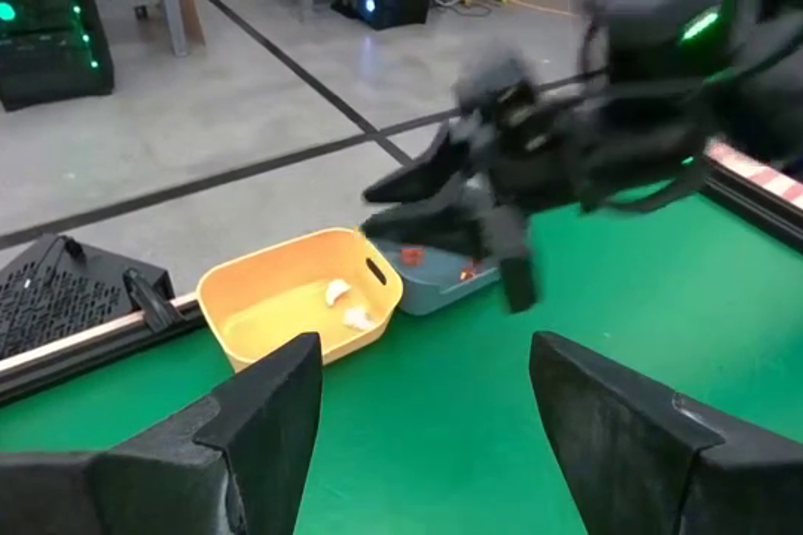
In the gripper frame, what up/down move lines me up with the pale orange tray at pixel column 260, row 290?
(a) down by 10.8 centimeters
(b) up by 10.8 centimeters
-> a
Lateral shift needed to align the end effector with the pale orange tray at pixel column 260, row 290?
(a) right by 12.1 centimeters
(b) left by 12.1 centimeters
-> b
